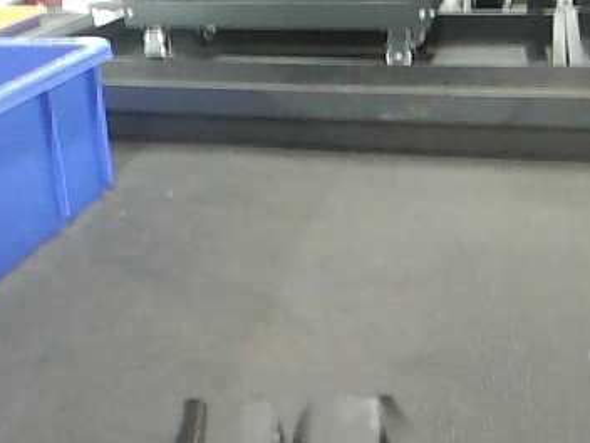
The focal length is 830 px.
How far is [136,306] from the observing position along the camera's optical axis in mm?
737

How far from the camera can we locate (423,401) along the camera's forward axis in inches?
23.43

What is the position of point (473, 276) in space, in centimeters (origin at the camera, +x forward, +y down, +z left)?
(75.7, 5.0, -16.2)

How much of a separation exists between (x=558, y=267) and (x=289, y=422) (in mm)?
329

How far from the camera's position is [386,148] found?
1.06 metres

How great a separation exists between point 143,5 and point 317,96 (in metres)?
1.00

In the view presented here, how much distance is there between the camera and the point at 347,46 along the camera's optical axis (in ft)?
6.54

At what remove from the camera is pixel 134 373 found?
2.112ft

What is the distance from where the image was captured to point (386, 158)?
104.2 centimetres

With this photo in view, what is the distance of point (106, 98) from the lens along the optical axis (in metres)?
1.14

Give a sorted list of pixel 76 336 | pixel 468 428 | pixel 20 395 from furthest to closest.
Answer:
pixel 76 336 → pixel 20 395 → pixel 468 428

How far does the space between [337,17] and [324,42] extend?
26.3 centimetres

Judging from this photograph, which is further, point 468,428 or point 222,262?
point 222,262

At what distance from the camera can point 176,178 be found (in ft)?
3.35

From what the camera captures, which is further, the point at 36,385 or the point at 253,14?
the point at 253,14

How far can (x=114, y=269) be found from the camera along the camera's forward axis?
2.645 ft

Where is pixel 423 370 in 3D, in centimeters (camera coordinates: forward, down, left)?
(63.0, 11.3, -9.7)

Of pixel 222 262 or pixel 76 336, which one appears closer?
pixel 76 336

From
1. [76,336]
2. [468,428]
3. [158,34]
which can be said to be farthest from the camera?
[158,34]

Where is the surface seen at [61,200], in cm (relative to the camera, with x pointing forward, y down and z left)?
(88.1, -2.3, 24.9)

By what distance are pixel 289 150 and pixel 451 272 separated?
0.39 metres

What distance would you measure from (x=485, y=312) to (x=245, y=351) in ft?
0.67

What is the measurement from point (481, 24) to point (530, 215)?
1.10 metres
